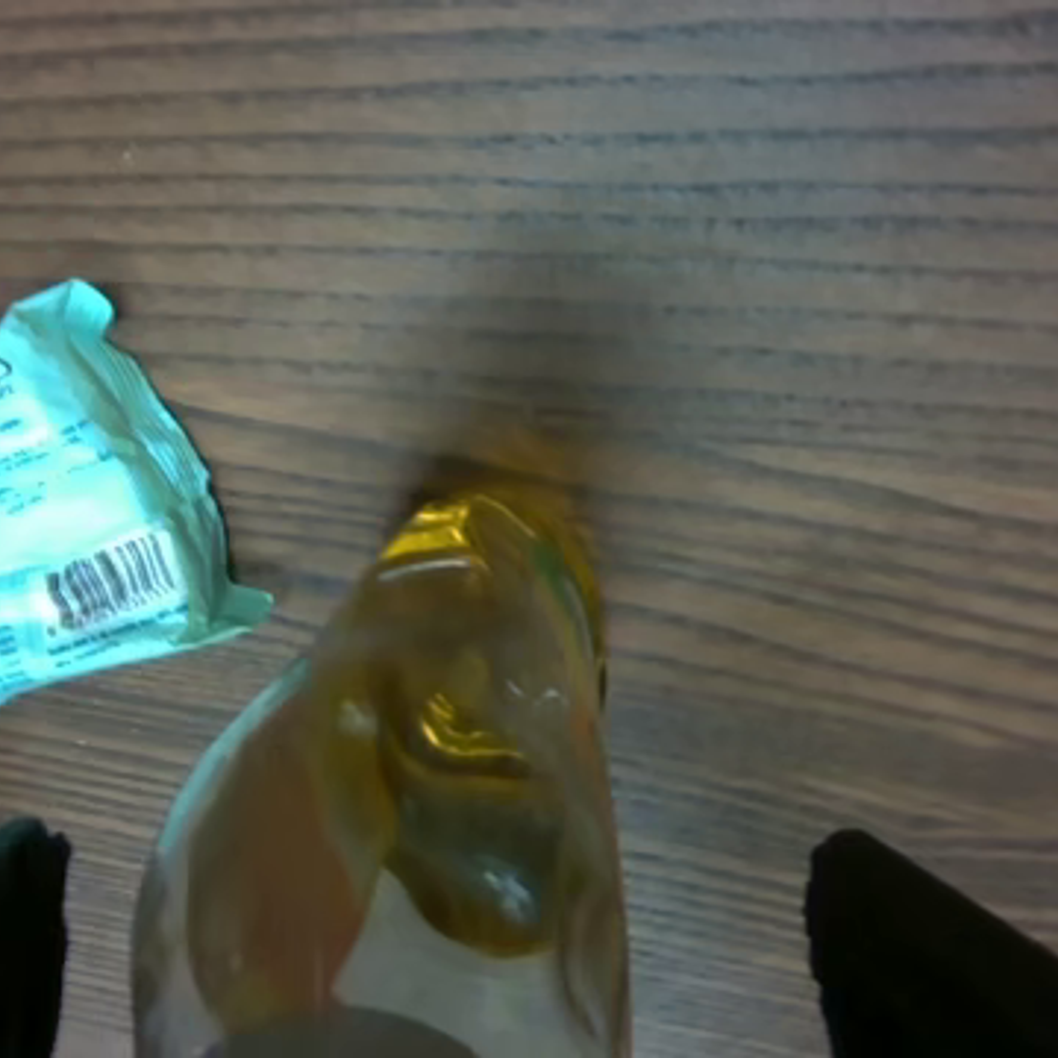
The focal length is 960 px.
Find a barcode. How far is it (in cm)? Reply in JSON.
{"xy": [113, 583], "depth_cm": 18.7}
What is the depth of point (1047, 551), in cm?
18.9
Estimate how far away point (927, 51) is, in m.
0.175
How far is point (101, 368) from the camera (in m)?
0.192
